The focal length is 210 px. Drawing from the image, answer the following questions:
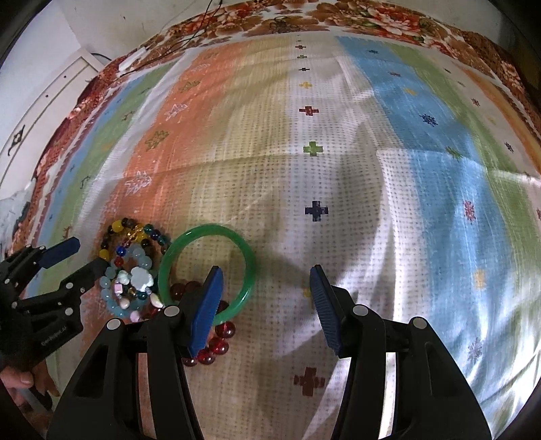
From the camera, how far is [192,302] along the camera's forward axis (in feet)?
0.27

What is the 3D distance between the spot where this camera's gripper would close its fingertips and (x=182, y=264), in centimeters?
7.0

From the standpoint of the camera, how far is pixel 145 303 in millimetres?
131

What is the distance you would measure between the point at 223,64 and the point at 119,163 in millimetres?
250

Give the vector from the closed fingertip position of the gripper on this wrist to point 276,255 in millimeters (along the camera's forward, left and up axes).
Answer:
(6, -4, 15)

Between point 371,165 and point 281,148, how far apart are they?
0.08 metres

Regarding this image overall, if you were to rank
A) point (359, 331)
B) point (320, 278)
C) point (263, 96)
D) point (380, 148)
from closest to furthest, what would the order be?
point (359, 331) < point (320, 278) < point (380, 148) < point (263, 96)

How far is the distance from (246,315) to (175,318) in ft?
0.20

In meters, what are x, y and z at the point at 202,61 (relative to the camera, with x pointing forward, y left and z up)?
(0.326, 0.142, 0.338)

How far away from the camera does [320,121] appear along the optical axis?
18.1cm

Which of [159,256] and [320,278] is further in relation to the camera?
[159,256]

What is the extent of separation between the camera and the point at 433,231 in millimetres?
118

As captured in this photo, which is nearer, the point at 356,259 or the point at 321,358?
the point at 321,358

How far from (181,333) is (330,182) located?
0.448 feet

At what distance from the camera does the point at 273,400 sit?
9.4 cm

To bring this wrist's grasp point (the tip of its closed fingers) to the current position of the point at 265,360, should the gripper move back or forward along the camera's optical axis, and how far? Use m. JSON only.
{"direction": "back", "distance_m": 0.021}

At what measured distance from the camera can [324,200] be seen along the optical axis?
14.5cm

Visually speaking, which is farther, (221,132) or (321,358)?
(221,132)

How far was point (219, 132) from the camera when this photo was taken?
200mm

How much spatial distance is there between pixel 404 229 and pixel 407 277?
0.03 m

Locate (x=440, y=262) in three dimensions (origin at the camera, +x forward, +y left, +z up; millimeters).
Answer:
(109, -121, -29)

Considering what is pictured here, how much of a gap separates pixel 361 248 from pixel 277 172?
0.09m

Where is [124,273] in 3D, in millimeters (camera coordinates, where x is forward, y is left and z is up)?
(131, 115, -41)

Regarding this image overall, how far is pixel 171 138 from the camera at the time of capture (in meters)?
0.22

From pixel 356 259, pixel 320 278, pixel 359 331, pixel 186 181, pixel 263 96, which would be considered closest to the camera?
pixel 359 331

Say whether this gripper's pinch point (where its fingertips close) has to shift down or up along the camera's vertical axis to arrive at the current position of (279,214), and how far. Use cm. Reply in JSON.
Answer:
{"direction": "up", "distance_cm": 4.2}

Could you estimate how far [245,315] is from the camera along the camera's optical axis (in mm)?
123
